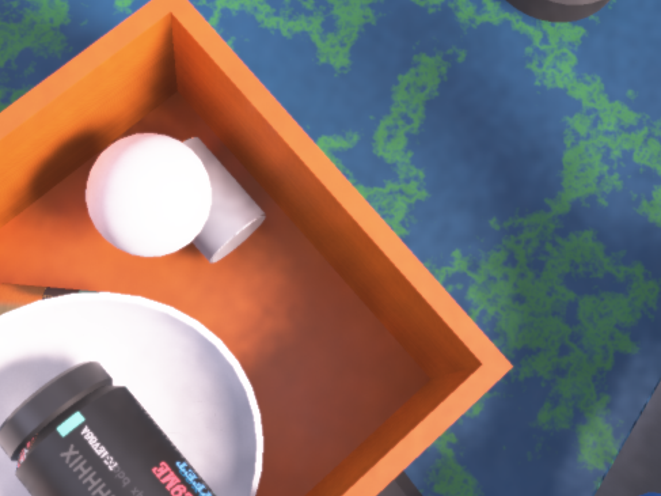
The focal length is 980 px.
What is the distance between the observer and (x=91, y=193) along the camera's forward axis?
0.512 meters

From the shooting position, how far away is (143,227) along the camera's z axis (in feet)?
1.655

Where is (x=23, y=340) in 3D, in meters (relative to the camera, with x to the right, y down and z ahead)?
(-0.147, 0.044, 0.469)

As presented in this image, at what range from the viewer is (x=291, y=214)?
59.8 centimetres

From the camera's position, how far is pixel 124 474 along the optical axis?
0.431 meters

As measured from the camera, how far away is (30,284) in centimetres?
58.3

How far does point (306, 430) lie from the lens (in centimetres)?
58.6

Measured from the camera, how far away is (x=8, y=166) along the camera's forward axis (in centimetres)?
51.6

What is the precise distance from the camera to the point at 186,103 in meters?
0.616

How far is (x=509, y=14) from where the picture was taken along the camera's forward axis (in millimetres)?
658

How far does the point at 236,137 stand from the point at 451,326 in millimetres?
177

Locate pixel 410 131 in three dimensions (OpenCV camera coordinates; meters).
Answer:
(0.052, -0.075, 0.634)

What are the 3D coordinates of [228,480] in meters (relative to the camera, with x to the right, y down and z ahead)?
(-0.053, 0.120, 0.509)

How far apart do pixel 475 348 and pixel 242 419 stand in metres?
0.123

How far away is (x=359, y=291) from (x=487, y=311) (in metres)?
0.086
